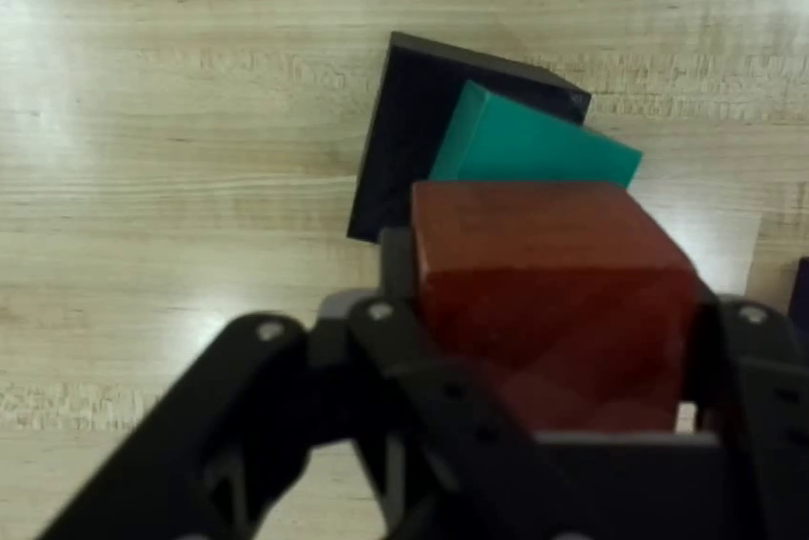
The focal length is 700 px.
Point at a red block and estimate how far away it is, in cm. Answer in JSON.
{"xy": [560, 279], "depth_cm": 12.8}
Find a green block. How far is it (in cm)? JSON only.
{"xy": [508, 143], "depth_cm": 18.2}
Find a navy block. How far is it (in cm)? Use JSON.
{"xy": [428, 67], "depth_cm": 22.0}
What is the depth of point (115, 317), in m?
0.325
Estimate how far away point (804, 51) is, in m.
0.282
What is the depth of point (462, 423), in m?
0.088
